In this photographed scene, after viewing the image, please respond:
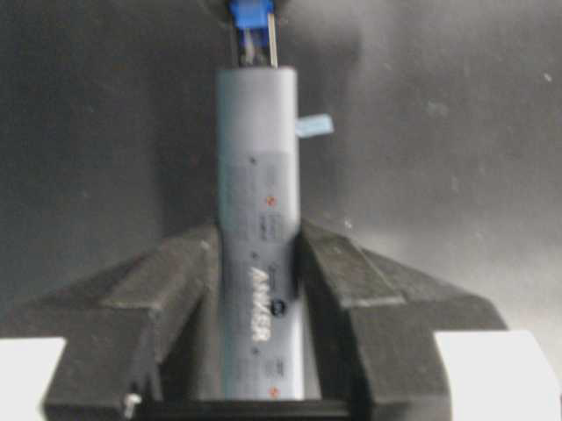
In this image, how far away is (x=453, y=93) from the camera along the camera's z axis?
237 mm

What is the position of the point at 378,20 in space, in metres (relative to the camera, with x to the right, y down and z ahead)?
(0.046, -0.080, 0.240)

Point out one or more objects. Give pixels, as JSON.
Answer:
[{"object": "hub", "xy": [259, 220]}]

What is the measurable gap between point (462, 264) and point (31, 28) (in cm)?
21.5

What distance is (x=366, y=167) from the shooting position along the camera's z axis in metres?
0.24

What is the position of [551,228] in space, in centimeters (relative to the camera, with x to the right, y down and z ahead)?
(11.7, 0.9, 23.3)

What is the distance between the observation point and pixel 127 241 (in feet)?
0.80

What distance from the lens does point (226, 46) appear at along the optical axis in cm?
24.3

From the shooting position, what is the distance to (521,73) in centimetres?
23.6

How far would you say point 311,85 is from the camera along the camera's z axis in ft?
0.79

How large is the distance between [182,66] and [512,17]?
143 mm

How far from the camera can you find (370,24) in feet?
0.79

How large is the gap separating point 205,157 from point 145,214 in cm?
3.6

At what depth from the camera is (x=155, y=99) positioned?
244mm

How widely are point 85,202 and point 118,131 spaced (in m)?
0.03
